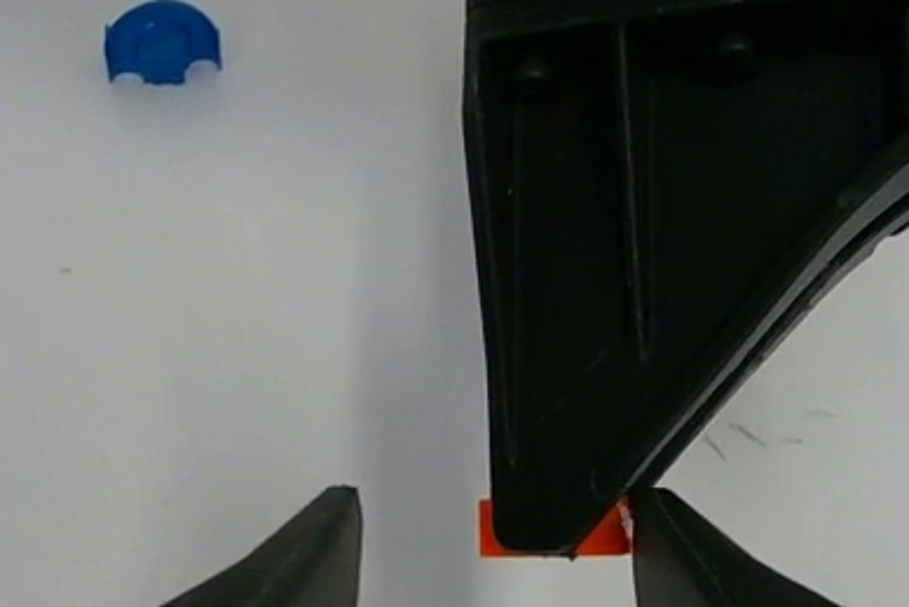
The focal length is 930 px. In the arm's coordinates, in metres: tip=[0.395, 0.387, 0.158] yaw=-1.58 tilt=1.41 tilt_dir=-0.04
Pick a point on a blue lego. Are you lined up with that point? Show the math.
Blue lego: at (158, 36)
Where the gripper would land, going straight down: (494, 520)
Gap right in the image ≈ -0.116 m
Gap up in the image ≈ 0.272 m
Image right, in the arm's axes = (cos(yaw), sin(yaw)) = (cos(-1.58), sin(-1.58)) = (-0.009, -1.000)
Image up, in the arm's axes = (-sin(yaw), cos(yaw)) = (1.000, -0.009)
Move = gap right × image right + gap up × image up = -0.116 × (-0.009, -1.000) + 0.272 × (1.000, -0.009) = (0.273, 0.114) m
Target = tip + move = (0.395, 0.387) + (0.273, 0.114) = (0.668, 0.501) m
Distance to move = √(0.273² + 0.114²) = 0.296 m
Lined up (within 0.02 m)? 0.296 ≥ 0.02, so no
